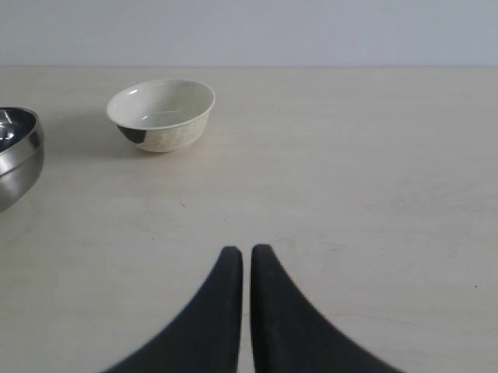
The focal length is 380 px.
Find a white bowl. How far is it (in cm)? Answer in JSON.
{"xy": [161, 114], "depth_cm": 50.3}
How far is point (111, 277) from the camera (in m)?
0.322
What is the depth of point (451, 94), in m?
0.552
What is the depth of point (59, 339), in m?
0.280
